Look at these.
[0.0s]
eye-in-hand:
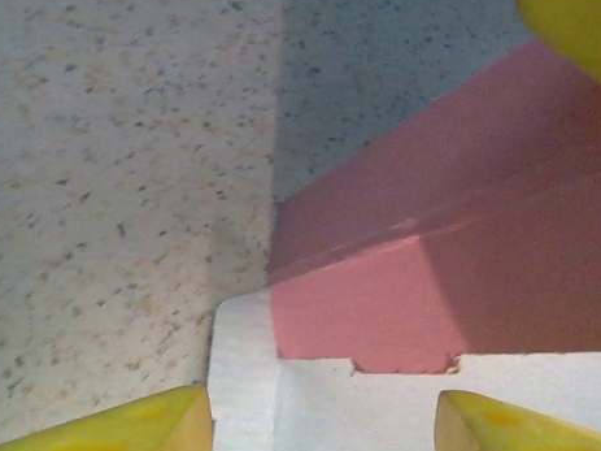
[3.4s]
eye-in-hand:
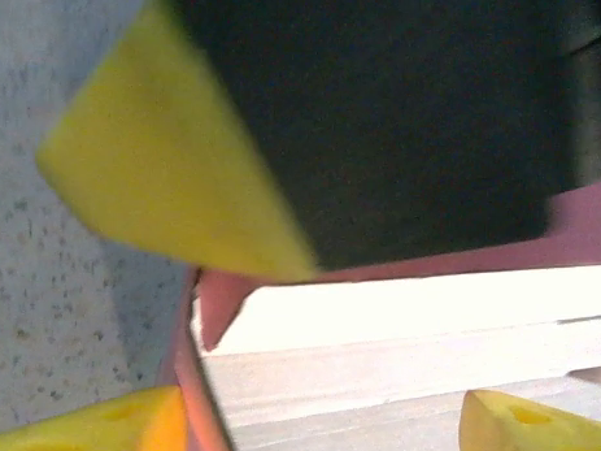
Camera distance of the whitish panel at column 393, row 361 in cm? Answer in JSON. {"value_cm": 22}
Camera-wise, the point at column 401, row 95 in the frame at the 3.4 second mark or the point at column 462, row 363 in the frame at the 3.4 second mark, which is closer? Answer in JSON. {"value": "point at column 401, row 95 in the frame at the 3.4 second mark"}
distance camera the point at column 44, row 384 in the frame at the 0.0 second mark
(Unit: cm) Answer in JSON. {"value_cm": 14}
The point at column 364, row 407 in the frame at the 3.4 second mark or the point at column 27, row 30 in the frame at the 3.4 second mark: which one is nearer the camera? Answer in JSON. {"value": "point at column 364, row 407 in the frame at the 3.4 second mark"}
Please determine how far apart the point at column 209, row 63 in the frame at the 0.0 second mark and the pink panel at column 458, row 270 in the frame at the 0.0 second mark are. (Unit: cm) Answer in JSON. {"value_cm": 13}
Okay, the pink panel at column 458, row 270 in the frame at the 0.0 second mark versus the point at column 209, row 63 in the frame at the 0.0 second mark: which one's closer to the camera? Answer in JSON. {"value": "pink panel at column 458, row 270 in the frame at the 0.0 second mark"}
